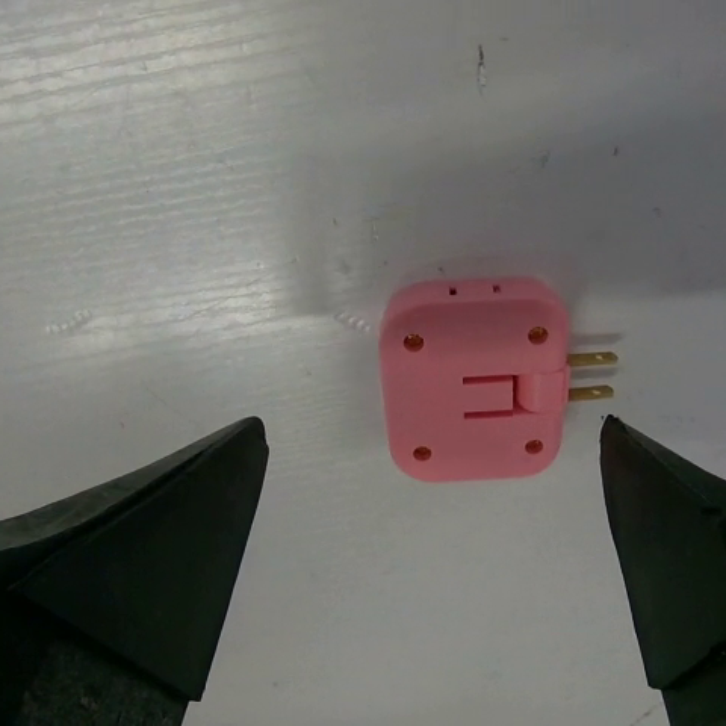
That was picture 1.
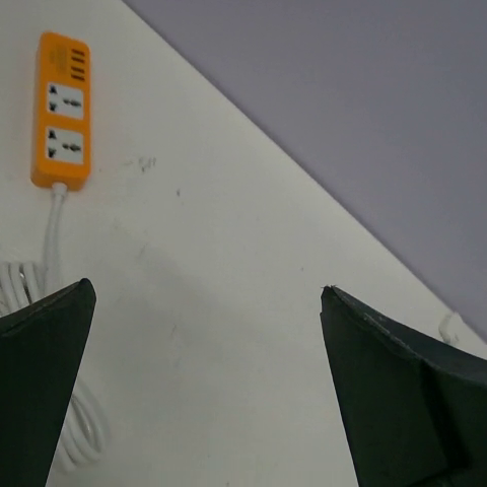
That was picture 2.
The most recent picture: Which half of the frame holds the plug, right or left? left
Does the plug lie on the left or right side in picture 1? right
